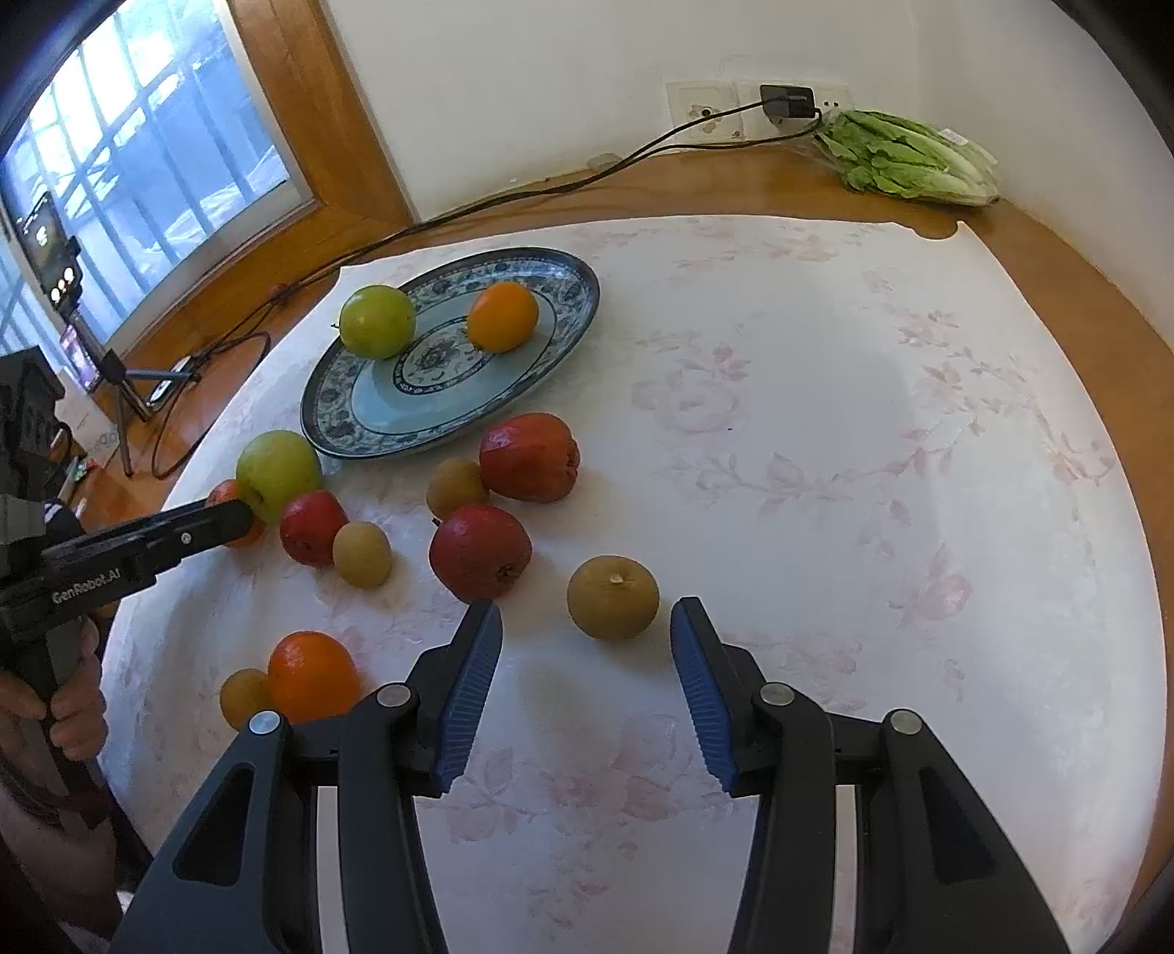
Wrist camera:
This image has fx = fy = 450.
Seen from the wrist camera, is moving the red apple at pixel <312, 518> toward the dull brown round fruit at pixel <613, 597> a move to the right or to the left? right
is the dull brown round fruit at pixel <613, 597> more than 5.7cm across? no
